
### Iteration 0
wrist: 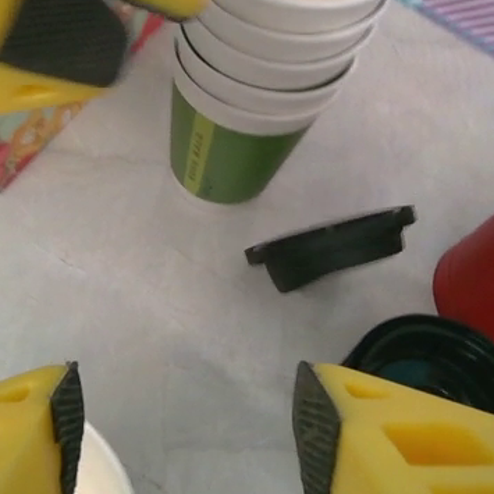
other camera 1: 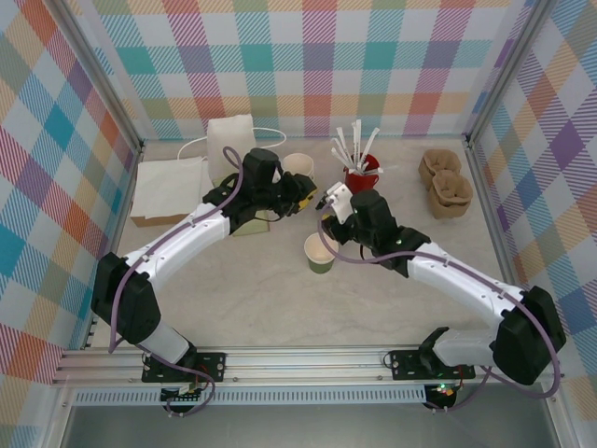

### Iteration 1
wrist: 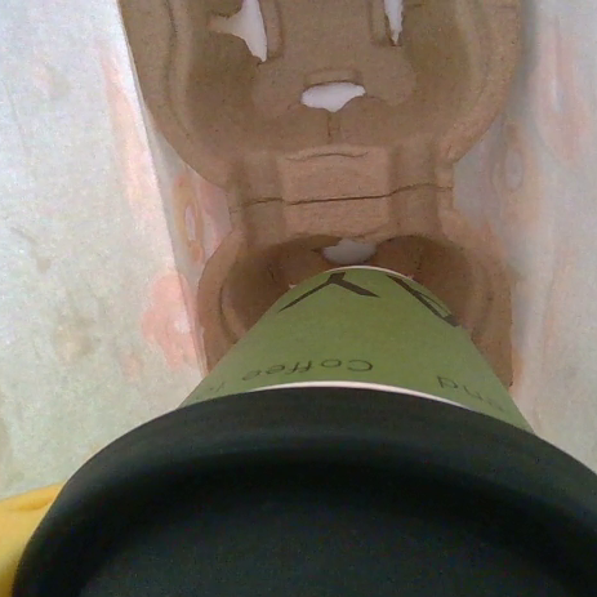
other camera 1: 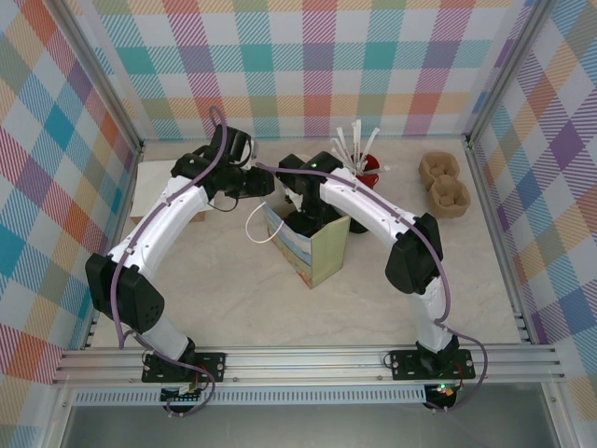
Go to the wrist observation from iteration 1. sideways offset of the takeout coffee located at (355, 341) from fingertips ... right by 0.004 metres
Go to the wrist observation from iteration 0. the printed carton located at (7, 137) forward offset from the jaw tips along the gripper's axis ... 0.219 metres
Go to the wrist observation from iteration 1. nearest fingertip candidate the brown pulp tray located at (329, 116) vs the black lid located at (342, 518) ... the black lid
